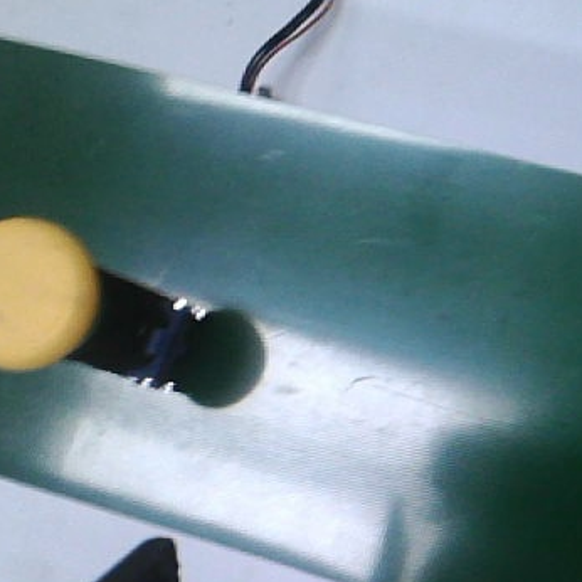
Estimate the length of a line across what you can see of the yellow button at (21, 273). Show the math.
Real size ~ 2.8 cm
Opposite edges: (21, 219), (21, 370)
Size in pixels = 370 - 219 = 151 px
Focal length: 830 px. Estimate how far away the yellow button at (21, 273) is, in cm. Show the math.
Depth = focal length * real size / size in pixels = 830 * 2.8 / 151 = 15.4 cm
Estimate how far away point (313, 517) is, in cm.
26.1
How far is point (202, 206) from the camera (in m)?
0.274
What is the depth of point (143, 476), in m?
0.267
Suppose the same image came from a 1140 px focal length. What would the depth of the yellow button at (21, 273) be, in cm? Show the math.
Depth = focal length * real size / size in pixels = 1140 * 2.8 / 151 = 21.1 cm
